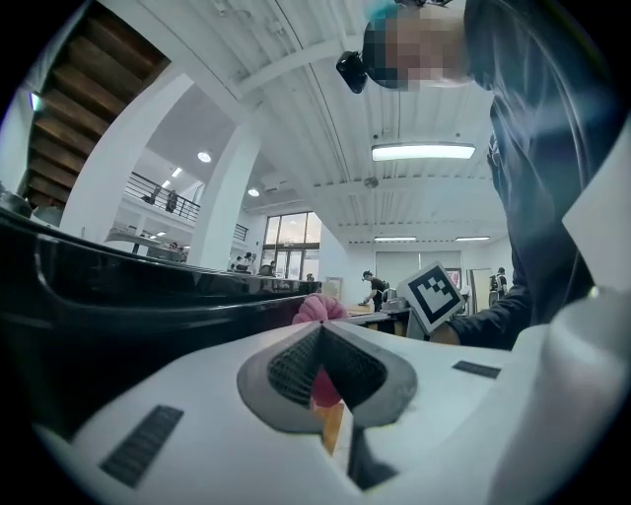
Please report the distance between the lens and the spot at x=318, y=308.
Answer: About 0.18 meters
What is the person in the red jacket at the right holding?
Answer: The jacket is dark, not red, and there is a white block with a black-and-white marker by the person's hand.
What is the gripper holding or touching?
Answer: Possibly something pink, but it's unclear.
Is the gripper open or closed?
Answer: The gripper's fingertips look closed or nearly closed.
